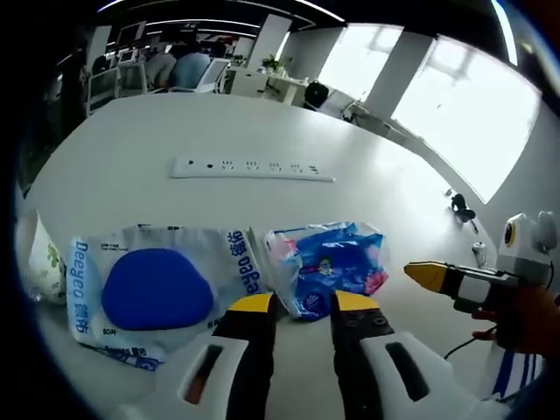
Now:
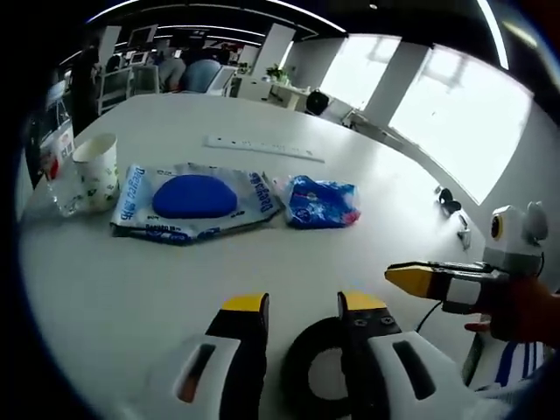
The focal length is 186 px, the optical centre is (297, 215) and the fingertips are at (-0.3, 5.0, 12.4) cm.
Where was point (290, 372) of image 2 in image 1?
out of view
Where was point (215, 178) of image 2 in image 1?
[178, 253]
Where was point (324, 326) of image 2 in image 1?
out of view
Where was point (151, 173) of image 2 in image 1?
[95, 250]
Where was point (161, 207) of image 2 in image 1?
[114, 316]
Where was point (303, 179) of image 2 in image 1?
[312, 243]
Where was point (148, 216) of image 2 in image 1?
[104, 329]
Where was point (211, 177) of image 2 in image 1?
[171, 250]
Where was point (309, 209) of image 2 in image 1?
[322, 291]
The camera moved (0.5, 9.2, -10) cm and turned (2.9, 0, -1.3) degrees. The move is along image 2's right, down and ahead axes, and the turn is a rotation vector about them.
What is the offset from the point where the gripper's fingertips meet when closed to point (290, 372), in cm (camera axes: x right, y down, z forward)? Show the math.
In image 1: out of view, so can't triangulate
Depth by eye ≈ 11.6 cm
Right of the camera ≈ -0.6 cm
Down from the camera ≈ 13.3 cm
Offset = (right, down, depth) - fingertips = (-0.6, 13.3, 11.6) - (-0.3, 5.0, 12.4) = (-0.3, 8.3, -0.8) cm
Is that point where the fingertips would close? no
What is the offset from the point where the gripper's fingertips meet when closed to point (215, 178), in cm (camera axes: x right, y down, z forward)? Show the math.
In image 1: (178, 253)
Lens distortion: too large to triangulate
Depth by eye ≈ 24.0 cm
Right of the camera ≈ -11.5 cm
Down from the camera ≈ -5.1 cm
Offset = (right, down, depth) - fingertips = (-11.5, -5.1, 24.0) - (-0.3, 5.0, 12.4) = (-11.2, -10.1, 11.6) cm
Is that point where the fingertips would close? no
